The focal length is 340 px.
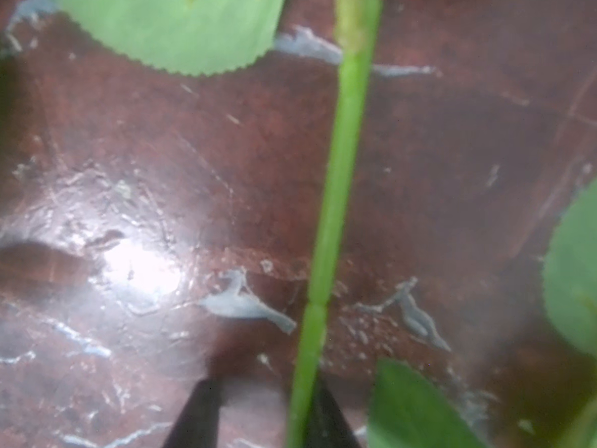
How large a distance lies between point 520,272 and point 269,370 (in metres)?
0.068

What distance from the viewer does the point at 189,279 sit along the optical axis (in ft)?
0.287

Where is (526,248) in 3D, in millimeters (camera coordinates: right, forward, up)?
(53, 89, -5)

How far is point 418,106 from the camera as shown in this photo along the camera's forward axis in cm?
7.6

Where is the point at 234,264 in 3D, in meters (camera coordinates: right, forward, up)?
(-0.017, 0.087, -0.010)

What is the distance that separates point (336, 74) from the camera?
73mm

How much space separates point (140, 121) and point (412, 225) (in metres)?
0.068

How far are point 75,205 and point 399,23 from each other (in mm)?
84

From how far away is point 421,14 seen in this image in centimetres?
7.0

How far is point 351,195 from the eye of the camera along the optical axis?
0.269 feet

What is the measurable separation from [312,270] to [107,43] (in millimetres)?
68

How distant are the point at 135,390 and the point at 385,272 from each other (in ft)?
0.259

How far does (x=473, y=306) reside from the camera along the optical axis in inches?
3.68

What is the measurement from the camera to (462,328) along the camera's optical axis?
0.313 feet

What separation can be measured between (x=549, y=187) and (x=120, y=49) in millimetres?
100

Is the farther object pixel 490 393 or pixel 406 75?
pixel 490 393

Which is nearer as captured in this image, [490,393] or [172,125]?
[172,125]

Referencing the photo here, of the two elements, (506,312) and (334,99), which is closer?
(334,99)

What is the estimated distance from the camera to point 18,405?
0.100 m

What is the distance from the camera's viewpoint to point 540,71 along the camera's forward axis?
75 mm

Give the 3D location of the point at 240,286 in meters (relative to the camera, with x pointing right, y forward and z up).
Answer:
(-0.016, 0.089, -0.015)
